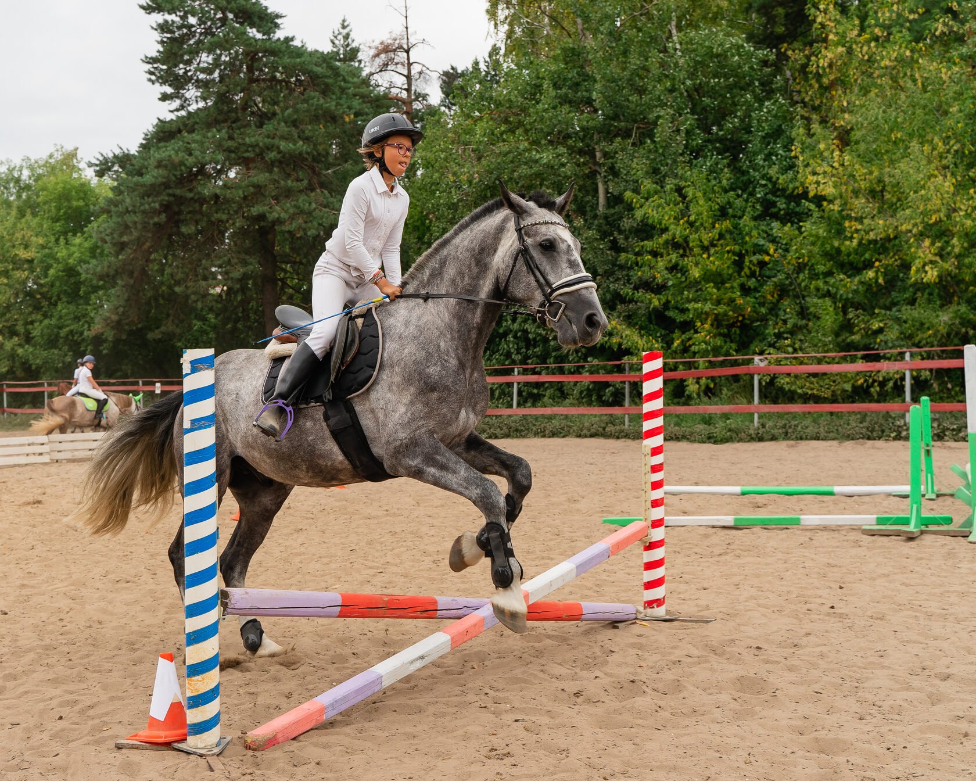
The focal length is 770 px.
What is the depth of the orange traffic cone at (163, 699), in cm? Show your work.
Edges: (171, 653), (137, 741)
Physical span ≈ 37.0 cm
Span in the image = √((171 − 137)² + (741 − 653)²) = 94 px
Depth = focal length × physical span ÷ span in the image = 770 × 37.0 ÷ 94 = 303.1 cm
